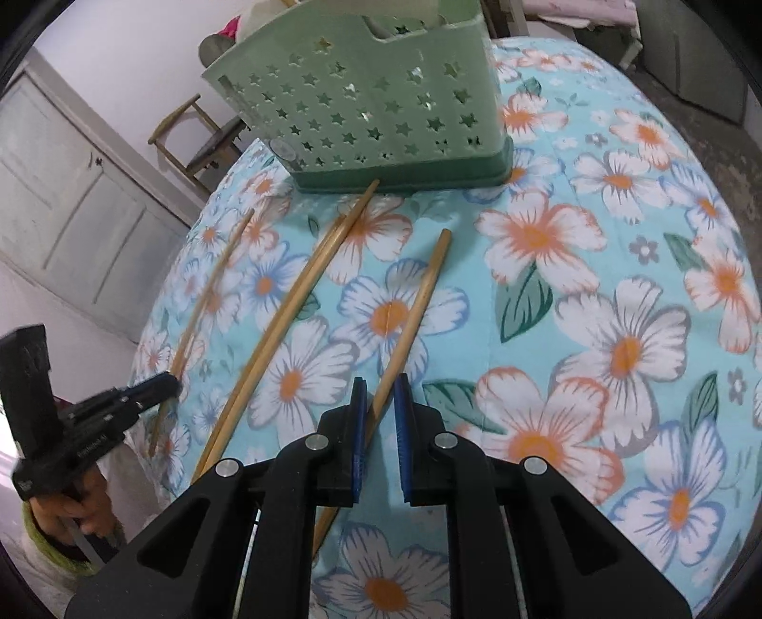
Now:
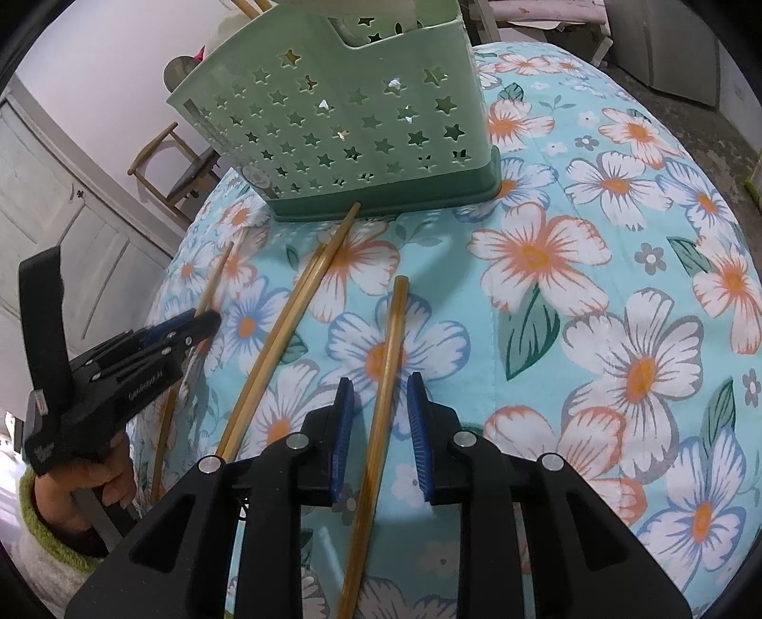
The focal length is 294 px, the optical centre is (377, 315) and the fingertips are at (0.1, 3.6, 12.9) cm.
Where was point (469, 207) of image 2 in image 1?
[479, 190]
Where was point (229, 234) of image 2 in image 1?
[253, 202]
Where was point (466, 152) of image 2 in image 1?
[479, 139]
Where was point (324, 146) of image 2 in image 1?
[349, 126]
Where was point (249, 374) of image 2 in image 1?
[265, 331]
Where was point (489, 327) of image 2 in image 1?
[488, 295]
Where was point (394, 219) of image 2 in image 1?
[409, 195]
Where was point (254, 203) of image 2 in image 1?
[277, 175]
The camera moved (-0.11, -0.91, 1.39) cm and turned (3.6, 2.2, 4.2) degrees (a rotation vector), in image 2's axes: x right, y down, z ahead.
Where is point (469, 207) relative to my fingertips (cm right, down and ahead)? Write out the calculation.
Match in image 1: (479, 190)
Lens distortion: too large to triangulate
Depth by eye ~ 14.9 cm
Right of the camera ~ 5.1 cm
Down from the camera ~ -5.9 cm
Offset = (right, down, depth) - fingertips = (5.1, -5.9, 14.9) - (0.1, 3.6, 12.9) = (5.0, -9.5, 2.0) cm
Between the fingers? no
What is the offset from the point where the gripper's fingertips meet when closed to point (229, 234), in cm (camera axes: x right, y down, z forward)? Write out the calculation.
Match in image 1: (253, 202)
Lens distortion: too large to triangulate
Depth by eye ~ 23.5 cm
Right of the camera ~ -13.4 cm
Down from the camera ~ -7.3 cm
Offset = (right, down, depth) - fingertips = (-13.4, -7.3, 23.5) - (0.1, 3.6, 12.9) = (-13.5, -10.9, 10.6) cm
Between the fingers? no
